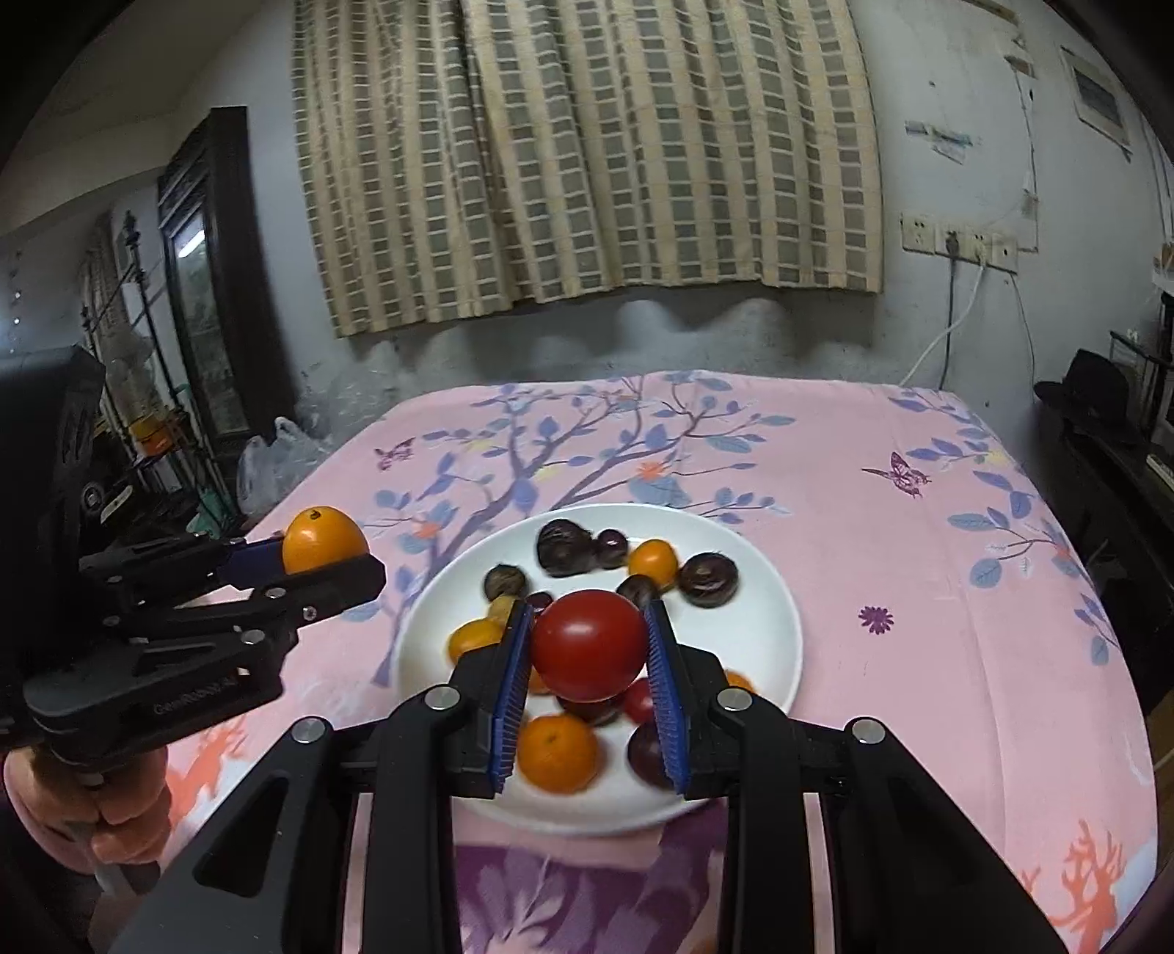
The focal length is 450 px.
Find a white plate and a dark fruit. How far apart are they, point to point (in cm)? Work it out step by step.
White plate: at (756, 637), depth ~ 26.2 cm
Dark fruit: at (706, 581), depth ~ 29.2 cm
Gap across the image ~ 4.2 cm
Depth gap = 29.2 - 26.2 = 3.0 cm
Total distance = sqrt(gap across the image**2 + depth gap**2) = sqrt(4.2**2 + 3.0**2) = 5.2 cm
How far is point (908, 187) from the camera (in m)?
0.613
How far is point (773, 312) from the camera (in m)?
0.891
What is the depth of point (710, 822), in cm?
18.0
